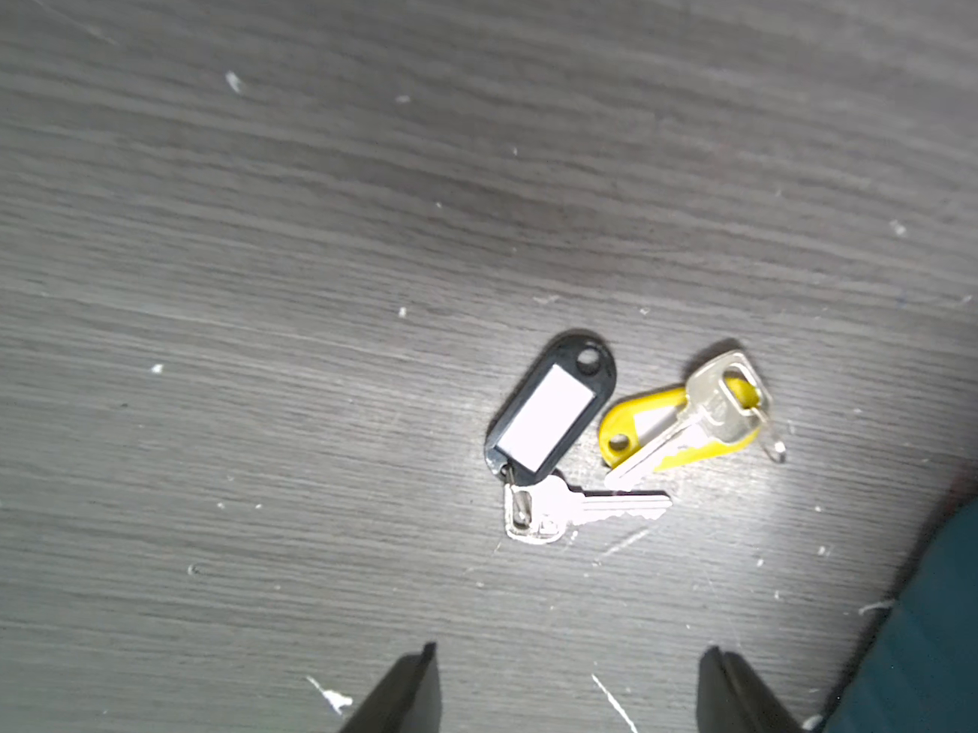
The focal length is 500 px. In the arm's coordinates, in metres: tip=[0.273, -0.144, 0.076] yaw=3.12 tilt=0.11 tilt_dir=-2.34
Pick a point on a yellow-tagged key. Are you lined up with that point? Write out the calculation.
Yellow-tagged key: pixel (677, 428)
Going straight down, the gripper lands at: (540, 492)
Error right in the picture ≈ 0.040 m
Error up in the picture ≈ 0.021 m
Picture right, in the arm's axes = (cos(yaw), sin(yaw)) = (cos(3.12), sin(3.12)) = (-1.000, 0.022)
Picture up, in the arm's axes = (-sin(yaw), cos(yaw)) = (-0.022, -1.000)
Move = error right · picture right + error up · picture up = 0.040 · (-1.000, 0.022) + 0.021 · (-0.022, -1.000) = (-0.040, -0.020) m
Target = tip + move = (0.273, -0.144) + (-0.040, -0.020) = (0.233, -0.164) m
Distance to move = √((-0.040)² + (-0.020)²) = 0.045 m
Lined up (within 0.02 m)? 0.045 ≥ 0.02, so no
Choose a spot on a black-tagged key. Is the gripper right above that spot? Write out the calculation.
Black-tagged key: pixel (552, 419)
Going straight down, the gripper lands at: (540, 492)
Error right in the picture ≈ 0.003 m
Error up in the picture ≈ 0.024 m
Picture right, in the arm's axes = (cos(yaw), sin(yaw)) = (cos(3.12), sin(3.12)) = (-1.000, 0.022)
Picture up, in the arm's axes = (-sin(yaw), cos(yaw)) = (-0.022, -1.000)
Move = error right · picture right + error up · picture up = 0.003 · (-1.000, 0.022) + 0.024 · (-0.022, -1.000) = (-0.004, -0.024) m
Target = tip + move = (0.273, -0.144) + (-0.004, -0.024) = (0.269, -0.168) m
Distance to move = √((-0.004)² + (-0.024)²) = 0.024 m
Lined up (within 0.02 m)? 0.024 ≥ 0.02, so no
